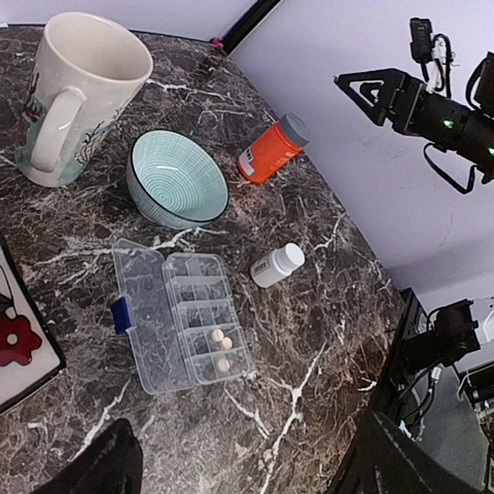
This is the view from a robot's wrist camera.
- If you packed items into a bag while scanning the picture left to right, would the mug go in after the orange bottle at (284, 139)?
- No
- If you numbered the mug and the orange bottle at (284, 139) from left to right, which would get number 1: the mug or the orange bottle at (284, 139)?
- The mug
- With only the camera's flash lighting them and equally reflective surfaces, which should I tell someone will look dimmer, the orange bottle at (284, 139) or the mug?
- The orange bottle
- Is `depth(the orange bottle at (284, 139)) - depth(the mug)` positive or negative?
- Positive
